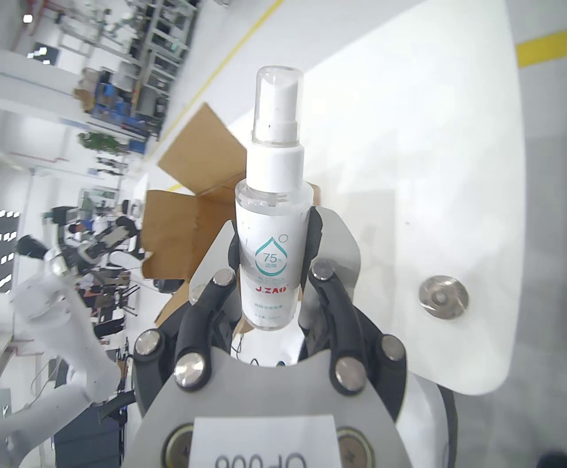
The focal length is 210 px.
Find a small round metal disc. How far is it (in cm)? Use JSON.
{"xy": [443, 297], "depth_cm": 26.3}
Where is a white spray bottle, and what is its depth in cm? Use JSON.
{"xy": [272, 208], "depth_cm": 9.4}
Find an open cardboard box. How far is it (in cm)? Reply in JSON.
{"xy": [187, 229], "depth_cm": 57.1}
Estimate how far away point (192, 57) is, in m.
3.825
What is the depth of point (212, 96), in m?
2.782
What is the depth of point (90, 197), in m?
6.005
